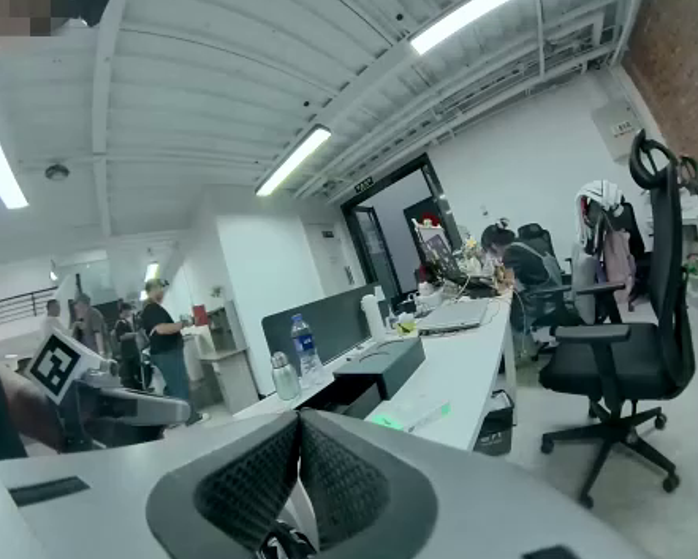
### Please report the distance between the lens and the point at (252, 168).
Around 109.1 in.

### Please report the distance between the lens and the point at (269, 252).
Around 121.9 in.

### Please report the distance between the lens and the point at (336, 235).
Around 169.1 in.

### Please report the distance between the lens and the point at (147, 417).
Around 6.9 in.

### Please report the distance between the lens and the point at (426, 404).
Around 17.2 in.

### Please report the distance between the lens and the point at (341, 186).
Around 159.9 in.

